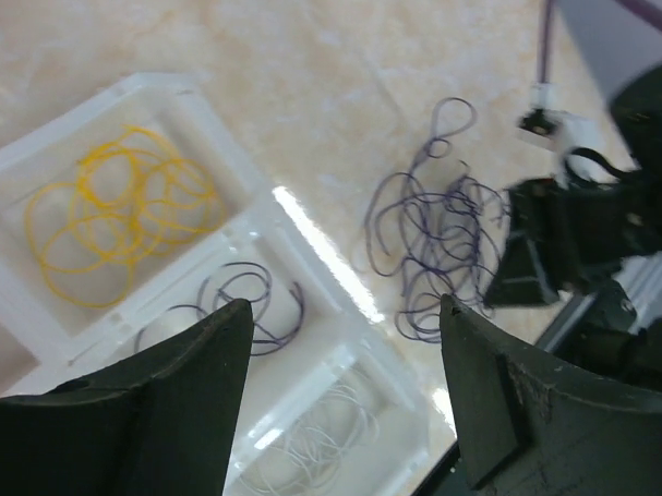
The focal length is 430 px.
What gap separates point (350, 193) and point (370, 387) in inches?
7.42

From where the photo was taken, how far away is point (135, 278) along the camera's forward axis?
0.34m

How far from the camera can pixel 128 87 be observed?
27.4 cm

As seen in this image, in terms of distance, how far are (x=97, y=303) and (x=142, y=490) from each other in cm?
29.5

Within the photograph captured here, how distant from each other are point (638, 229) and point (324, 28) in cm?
31.7

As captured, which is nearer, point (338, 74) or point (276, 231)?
point (276, 231)

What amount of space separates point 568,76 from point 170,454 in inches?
24.13

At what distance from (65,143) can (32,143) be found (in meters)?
0.02

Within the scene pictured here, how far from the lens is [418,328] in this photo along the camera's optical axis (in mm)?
442

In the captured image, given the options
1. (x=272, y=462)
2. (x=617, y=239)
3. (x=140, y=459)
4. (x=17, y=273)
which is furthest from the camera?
(x=272, y=462)

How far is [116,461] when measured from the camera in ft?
0.21

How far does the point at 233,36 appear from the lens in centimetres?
37.5

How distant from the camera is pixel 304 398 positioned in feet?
1.02

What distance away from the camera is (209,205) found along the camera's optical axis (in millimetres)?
361

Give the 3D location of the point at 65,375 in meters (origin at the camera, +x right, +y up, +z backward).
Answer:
(-0.159, -0.077, -0.257)

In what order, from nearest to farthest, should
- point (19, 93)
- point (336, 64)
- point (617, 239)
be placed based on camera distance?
point (617, 239) < point (19, 93) < point (336, 64)

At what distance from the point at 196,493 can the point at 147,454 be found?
3.0 cm

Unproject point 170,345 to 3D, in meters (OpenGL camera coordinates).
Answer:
(-0.038, -0.023, -0.100)

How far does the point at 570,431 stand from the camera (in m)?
0.06

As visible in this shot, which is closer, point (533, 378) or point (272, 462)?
point (533, 378)

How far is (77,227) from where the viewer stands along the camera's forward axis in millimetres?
325

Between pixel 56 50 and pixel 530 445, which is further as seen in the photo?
pixel 56 50

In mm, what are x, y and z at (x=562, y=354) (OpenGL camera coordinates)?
(284, -131, -510)
